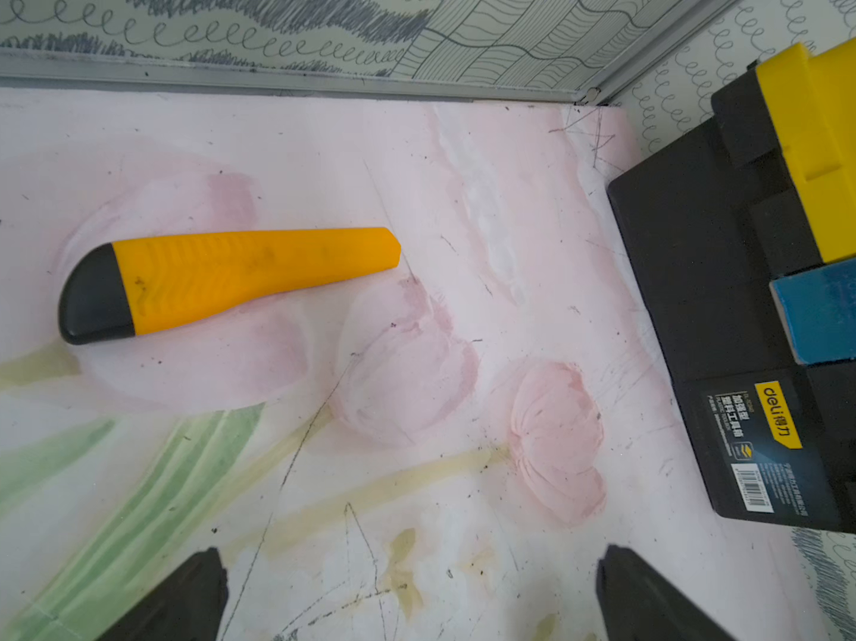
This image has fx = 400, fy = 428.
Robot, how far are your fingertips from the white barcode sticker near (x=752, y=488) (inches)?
The gap is 16.1 in.
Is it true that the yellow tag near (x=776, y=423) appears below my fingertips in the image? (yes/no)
No.
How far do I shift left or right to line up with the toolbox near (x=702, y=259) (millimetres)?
257 mm right to line up with the toolbox near (x=702, y=259).
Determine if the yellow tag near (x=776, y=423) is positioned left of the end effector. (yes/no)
No.
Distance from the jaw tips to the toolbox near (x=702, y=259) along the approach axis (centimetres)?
About 28.7 cm.
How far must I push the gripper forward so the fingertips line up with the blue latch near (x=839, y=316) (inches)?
7.9 in from the fingertips.
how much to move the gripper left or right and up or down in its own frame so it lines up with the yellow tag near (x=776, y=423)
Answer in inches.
To line the gripper up with the yellow tag near (x=776, y=423) in its own frame, it should move 12.0 in right and 4.6 in down.
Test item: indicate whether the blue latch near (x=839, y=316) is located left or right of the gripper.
Confirmed: right.
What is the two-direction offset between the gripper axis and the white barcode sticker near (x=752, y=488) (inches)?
To center the white barcode sticker near (x=752, y=488) on the tool axis, the gripper moves 12.0 in right and 7.1 in down.
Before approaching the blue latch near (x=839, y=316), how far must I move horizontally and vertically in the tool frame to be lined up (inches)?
The sideways and vertical offset from the gripper's axis to the blue latch near (x=839, y=316) is 11.9 in right and 0.8 in down.
